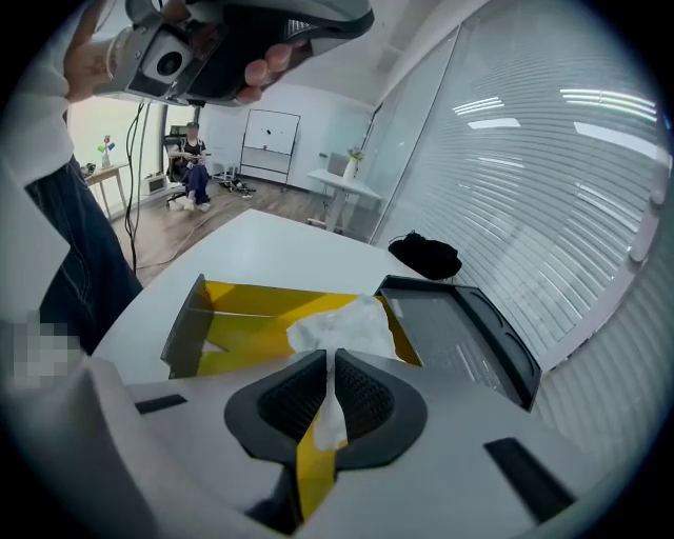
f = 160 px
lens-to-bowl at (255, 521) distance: not in view
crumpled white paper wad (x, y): (343, 320)
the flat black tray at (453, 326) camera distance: 164mm
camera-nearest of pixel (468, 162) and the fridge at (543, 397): not in view
